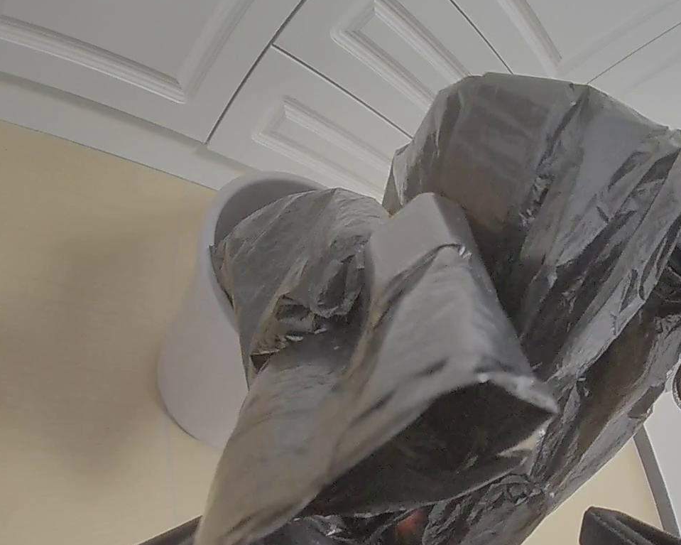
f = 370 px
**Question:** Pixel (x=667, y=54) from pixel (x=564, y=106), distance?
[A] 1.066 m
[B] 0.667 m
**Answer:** B

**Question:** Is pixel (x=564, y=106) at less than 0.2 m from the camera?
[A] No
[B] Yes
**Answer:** B

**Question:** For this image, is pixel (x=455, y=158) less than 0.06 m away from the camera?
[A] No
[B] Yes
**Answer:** A

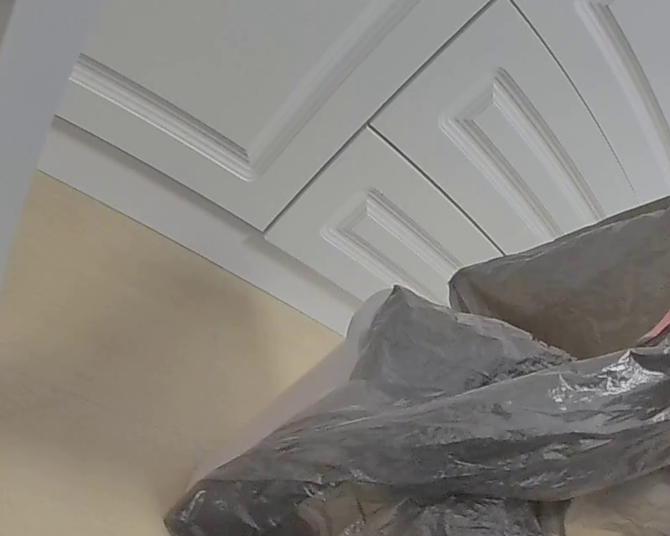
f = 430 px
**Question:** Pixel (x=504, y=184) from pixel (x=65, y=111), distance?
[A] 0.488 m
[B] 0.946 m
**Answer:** A

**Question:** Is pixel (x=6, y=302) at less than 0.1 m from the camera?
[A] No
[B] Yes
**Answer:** A

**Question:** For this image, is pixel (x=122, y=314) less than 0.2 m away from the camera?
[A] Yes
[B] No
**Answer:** B

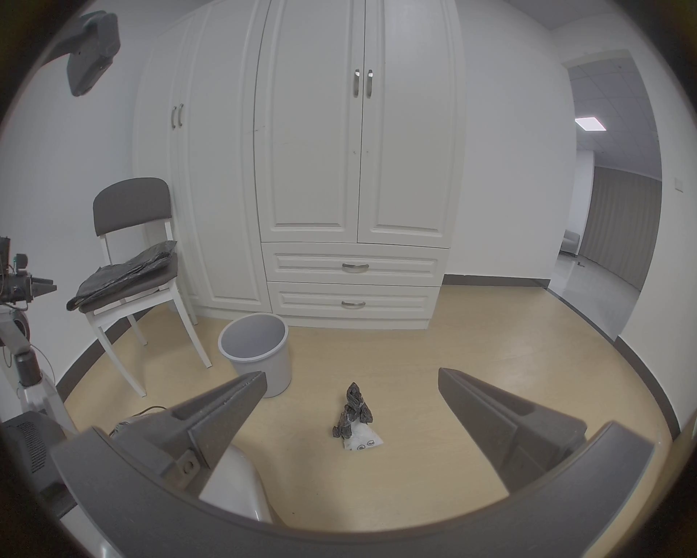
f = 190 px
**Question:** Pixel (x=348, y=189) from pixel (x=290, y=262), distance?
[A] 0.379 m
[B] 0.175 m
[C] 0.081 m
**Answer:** A

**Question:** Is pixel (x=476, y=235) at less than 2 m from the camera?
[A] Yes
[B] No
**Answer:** A

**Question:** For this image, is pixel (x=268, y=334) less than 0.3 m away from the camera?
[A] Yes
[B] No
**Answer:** B

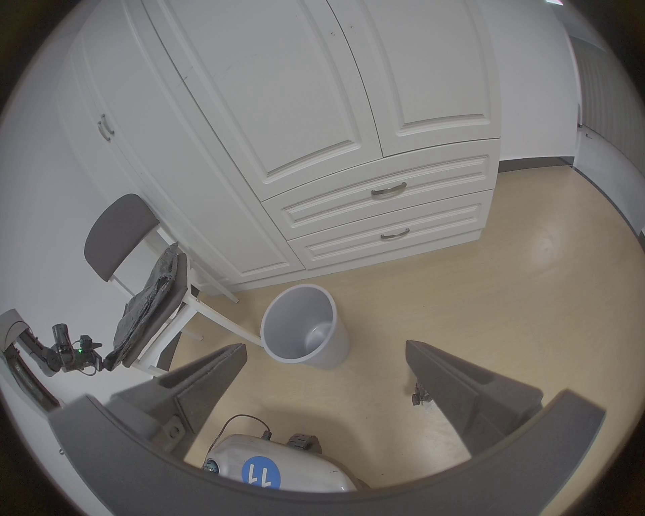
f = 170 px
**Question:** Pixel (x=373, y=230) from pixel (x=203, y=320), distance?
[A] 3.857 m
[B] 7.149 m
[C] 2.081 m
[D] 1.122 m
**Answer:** D

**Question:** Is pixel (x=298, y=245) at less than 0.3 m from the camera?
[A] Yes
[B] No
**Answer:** B

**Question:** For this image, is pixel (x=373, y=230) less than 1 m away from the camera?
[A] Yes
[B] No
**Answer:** A

